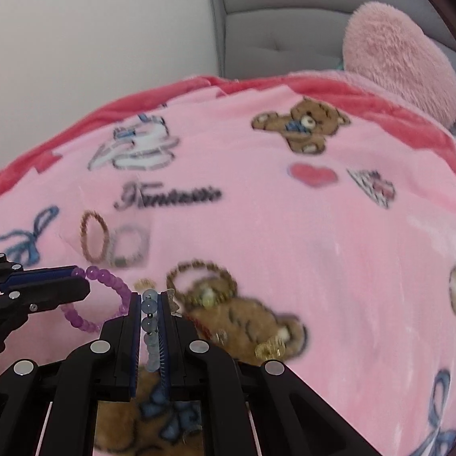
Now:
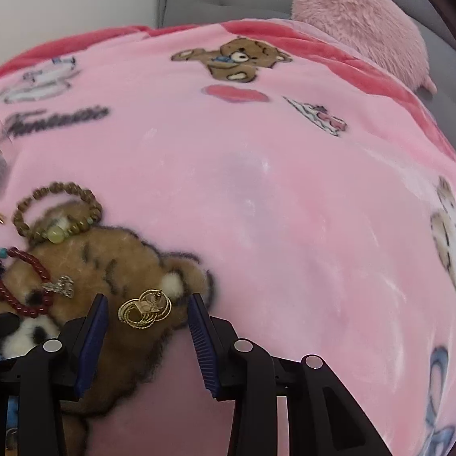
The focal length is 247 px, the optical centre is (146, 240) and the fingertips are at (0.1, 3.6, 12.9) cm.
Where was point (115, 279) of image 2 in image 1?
[251, 332]
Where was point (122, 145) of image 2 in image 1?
[240, 229]
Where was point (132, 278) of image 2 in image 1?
[261, 331]
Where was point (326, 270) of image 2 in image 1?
[370, 321]
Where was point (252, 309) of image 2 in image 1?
[327, 348]
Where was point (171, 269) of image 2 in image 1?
[282, 324]
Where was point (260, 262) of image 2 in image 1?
[332, 318]
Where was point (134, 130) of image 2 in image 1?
[246, 216]
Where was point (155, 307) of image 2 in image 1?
[275, 347]
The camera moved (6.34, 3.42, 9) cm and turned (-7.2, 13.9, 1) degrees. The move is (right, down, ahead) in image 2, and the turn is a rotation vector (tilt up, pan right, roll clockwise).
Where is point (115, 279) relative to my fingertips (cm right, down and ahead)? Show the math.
In image 1: (251, 332)
Lens distortion: too large to triangulate
Depth by eye ≈ 13.8 cm
Right of the camera = (x − centre x) × depth / focal length = (115 − 146) × 13.8 / 247 = -1.7 cm
Down from the camera = (y − centre y) × depth / focal length = (279 − 240) × 13.8 / 247 = 2.2 cm
Offset = (right, down, depth) − fingertips = (-1.7, 2.2, 13.8) − (0.1, 3.6, 12.9) = (-1.8, -1.4, 0.9) cm
Between the fingers? maybe
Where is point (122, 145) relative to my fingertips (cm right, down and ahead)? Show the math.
In image 1: (240, 229)
Lens distortion: too large to triangulate
Depth by eye ≈ 20.8 cm
Right of the camera ≈ -2.2 cm
Down from the camera ≈ -8.5 cm
Offset = (right, down, depth) − fingertips = (-2.2, -8.5, 20.8) − (0.1, 3.6, 12.9) = (-2.3, -12.1, 7.9) cm
Between the fingers? no
